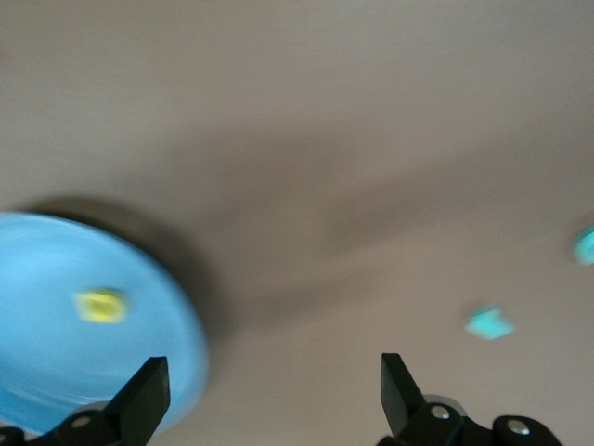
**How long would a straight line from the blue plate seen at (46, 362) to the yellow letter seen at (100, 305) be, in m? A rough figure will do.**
0.08 meters

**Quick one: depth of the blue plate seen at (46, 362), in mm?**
287 millimeters

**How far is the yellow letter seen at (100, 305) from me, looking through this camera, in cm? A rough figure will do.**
26 centimeters

